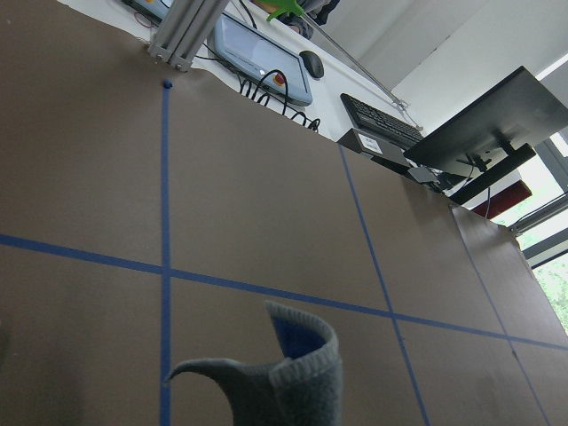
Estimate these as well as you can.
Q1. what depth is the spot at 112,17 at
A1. approximately 827 millimeters

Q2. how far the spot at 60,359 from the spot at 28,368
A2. approximately 24 millimeters

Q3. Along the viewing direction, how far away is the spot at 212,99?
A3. approximately 698 millimeters

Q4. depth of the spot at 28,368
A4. approximately 328 millimeters

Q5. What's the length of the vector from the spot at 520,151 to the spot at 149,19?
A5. approximately 970 millimeters

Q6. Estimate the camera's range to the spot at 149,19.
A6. approximately 899 millimeters

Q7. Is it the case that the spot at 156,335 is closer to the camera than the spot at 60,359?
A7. no

